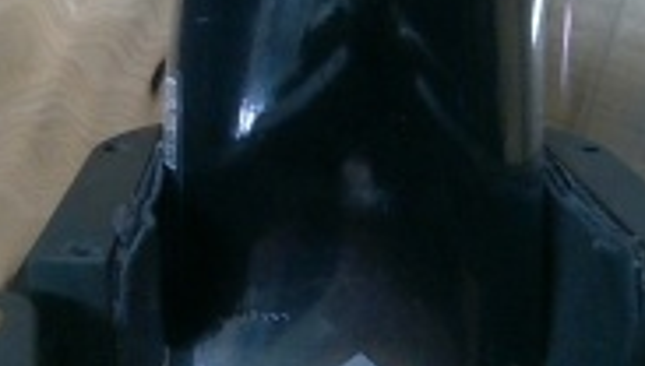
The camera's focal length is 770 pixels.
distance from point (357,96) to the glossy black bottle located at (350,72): 0.1in.
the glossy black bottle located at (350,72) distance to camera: 2.9in.
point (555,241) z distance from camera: 3.3in.
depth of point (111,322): 2.7in.
